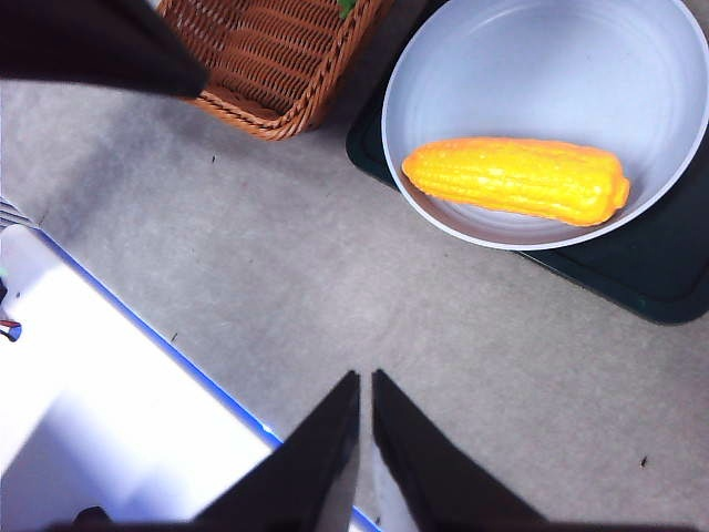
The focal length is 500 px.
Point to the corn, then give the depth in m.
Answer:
(515, 181), 0.291 m

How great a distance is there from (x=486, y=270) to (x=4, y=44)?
0.948 feet

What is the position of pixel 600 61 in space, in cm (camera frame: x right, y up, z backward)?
(15.6, 13.4, -33.1)

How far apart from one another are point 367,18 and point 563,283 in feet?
0.732

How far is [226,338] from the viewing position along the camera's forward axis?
1.302ft

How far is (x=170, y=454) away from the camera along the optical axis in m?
0.384

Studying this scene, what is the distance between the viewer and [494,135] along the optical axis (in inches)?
13.75

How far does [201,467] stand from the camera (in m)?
0.372

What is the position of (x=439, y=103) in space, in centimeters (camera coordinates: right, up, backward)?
(5.6, 11.8, -36.6)

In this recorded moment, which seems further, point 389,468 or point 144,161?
point 144,161

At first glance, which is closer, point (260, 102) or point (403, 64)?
point (403, 64)

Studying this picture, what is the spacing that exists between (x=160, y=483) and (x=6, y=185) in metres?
0.387

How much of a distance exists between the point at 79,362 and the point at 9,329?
0.332ft

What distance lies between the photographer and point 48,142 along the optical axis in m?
0.540

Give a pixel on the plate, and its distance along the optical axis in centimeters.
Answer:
(532, 67), 34.9 centimeters

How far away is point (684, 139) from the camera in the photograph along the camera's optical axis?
0.287m

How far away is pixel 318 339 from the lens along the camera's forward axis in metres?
0.367

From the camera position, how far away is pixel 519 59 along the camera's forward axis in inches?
13.92

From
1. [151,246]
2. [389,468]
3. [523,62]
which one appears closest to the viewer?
[389,468]
